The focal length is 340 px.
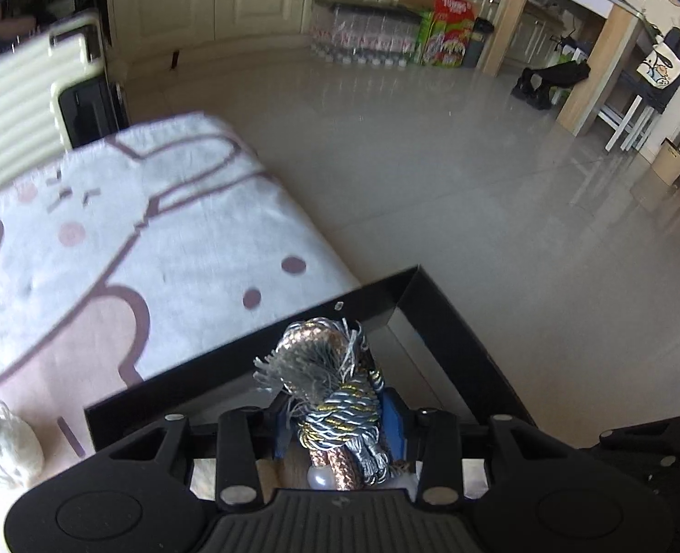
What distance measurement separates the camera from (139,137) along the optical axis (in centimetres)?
34.6

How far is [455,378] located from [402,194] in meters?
0.48

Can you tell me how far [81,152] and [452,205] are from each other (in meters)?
0.62

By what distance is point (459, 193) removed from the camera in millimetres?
663

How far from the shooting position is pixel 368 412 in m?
0.12

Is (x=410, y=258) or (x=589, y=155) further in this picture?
(x=589, y=155)

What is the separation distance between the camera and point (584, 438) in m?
0.38

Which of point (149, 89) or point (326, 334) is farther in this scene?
point (149, 89)

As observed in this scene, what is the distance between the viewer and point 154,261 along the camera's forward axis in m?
0.25

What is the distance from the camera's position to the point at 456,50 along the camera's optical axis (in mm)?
1237

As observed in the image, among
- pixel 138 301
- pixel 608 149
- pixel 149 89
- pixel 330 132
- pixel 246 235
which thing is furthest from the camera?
pixel 608 149

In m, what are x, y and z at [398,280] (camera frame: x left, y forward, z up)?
(-0.034, 0.198, -0.002)

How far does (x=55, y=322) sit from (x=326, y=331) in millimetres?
234

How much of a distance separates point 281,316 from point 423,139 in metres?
0.70

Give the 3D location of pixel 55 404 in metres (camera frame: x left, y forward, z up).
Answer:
(0.201, 0.164, -0.082)

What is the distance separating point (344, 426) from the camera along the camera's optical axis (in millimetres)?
123

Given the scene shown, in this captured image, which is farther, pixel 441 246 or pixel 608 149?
pixel 608 149

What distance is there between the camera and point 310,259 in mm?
275

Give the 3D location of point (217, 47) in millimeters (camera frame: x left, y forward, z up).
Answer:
(441, 992, 858)

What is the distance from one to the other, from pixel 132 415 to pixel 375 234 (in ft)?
1.51

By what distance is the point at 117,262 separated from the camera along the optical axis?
0.24m

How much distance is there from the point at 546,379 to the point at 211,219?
496 millimetres

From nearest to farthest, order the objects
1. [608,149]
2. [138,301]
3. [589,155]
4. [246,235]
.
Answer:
[138,301] → [246,235] → [589,155] → [608,149]
